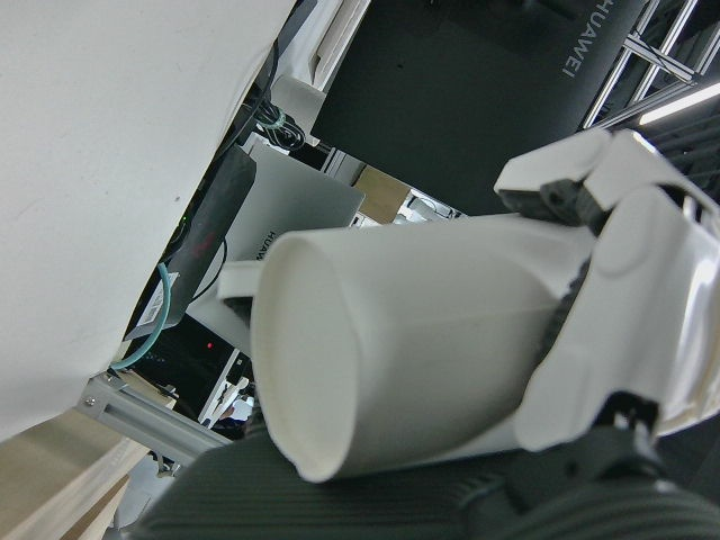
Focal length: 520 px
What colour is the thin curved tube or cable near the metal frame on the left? teal blue
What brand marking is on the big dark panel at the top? HUAWEI
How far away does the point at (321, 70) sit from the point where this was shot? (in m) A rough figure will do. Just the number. 1.01
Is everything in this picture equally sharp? No, the dark gripper parts along the bottom edge look blurry, while the background is clearer.
